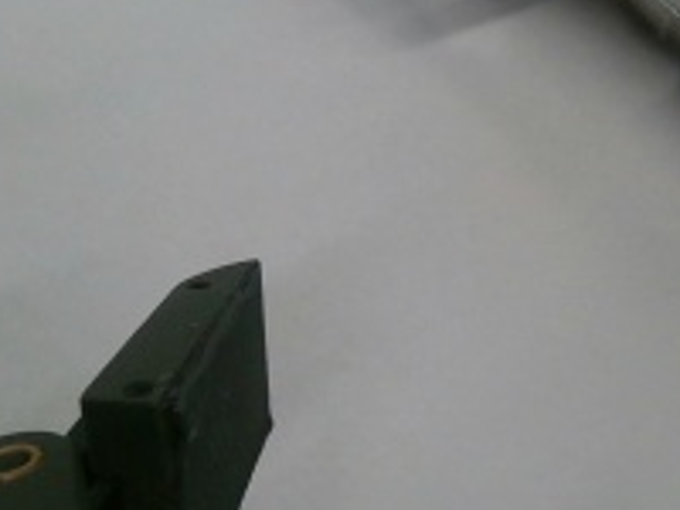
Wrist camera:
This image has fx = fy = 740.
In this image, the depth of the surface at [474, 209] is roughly twenty-three centimetres.
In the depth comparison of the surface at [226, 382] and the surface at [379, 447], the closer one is the surface at [226, 382].
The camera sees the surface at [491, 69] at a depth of twenty-seven centimetres.
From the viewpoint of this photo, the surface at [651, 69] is thirty-two centimetres away.
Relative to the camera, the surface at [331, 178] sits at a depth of twenty-one centimetres.
